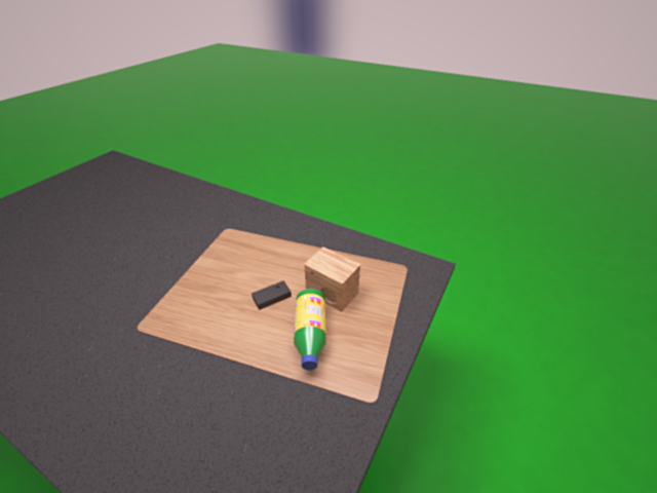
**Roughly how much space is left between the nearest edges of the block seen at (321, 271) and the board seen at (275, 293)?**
~3.3 cm.

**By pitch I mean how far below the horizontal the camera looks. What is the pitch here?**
~40°.

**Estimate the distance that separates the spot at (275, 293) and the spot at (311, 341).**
~17.6 cm.

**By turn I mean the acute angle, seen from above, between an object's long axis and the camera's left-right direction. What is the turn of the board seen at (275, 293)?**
~30°.

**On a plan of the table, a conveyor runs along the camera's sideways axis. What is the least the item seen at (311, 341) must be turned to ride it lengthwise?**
~89°.

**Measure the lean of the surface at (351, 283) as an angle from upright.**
~0°.

